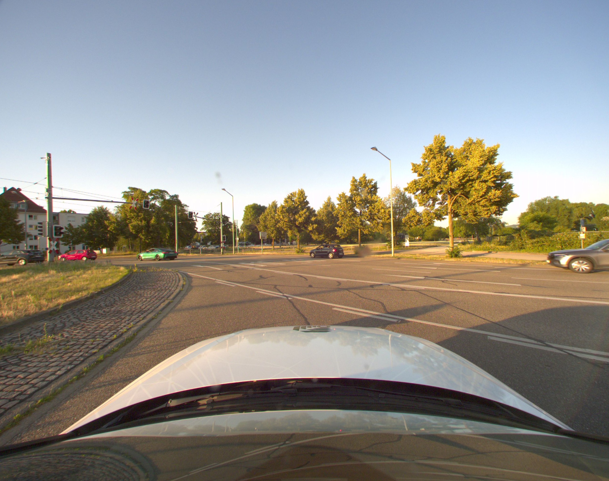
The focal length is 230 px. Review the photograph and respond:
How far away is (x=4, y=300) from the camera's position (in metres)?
5.80

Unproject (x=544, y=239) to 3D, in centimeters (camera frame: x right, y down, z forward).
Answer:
(2294, 7, 2219)

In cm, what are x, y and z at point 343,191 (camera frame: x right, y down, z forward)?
(379, -516, 2510)

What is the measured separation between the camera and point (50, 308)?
4.92 m

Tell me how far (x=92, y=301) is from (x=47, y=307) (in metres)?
0.92

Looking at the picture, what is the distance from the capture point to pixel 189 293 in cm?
700

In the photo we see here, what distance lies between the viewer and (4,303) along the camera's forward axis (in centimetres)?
537

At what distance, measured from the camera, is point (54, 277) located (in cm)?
1032

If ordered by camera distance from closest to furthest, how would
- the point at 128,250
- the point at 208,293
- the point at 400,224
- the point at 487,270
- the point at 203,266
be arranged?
the point at 208,293, the point at 487,270, the point at 203,266, the point at 400,224, the point at 128,250

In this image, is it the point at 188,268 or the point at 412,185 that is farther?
the point at 412,185

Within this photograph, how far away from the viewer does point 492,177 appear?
15557 millimetres

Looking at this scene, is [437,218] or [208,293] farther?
[437,218]

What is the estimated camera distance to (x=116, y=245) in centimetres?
5121

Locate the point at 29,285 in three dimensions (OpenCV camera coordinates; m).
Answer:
(-9.71, 1.61, 7.92)

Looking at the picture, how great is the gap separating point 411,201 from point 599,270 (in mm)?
21656

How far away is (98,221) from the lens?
46084mm

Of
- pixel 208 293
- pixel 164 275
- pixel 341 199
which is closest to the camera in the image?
pixel 208 293

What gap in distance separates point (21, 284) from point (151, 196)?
43423 millimetres

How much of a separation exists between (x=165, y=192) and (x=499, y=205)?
5562cm

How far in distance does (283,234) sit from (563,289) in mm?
41389

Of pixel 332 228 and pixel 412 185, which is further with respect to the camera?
pixel 332 228

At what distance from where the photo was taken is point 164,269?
13483 millimetres

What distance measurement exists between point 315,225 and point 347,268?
19.1 m
